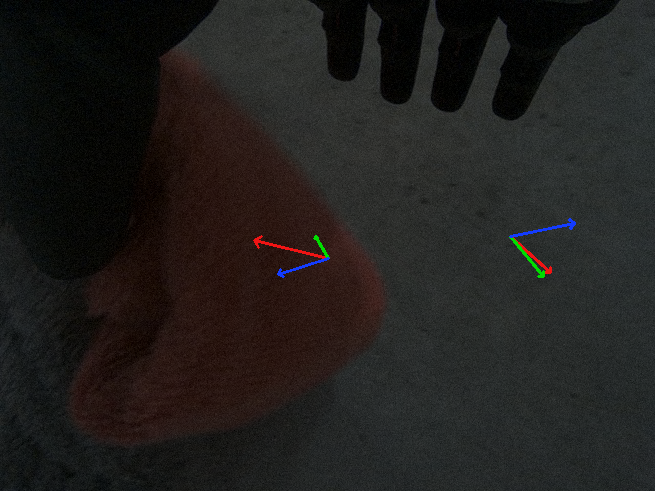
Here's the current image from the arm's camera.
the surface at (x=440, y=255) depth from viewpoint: 523 millimetres.
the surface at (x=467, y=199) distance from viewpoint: 517 millimetres.
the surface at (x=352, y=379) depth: 543 millimetres.
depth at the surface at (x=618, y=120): 493 millimetres.
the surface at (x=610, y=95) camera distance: 493 millimetres.
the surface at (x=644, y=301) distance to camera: 497 millimetres.
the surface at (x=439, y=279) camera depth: 525 millimetres.
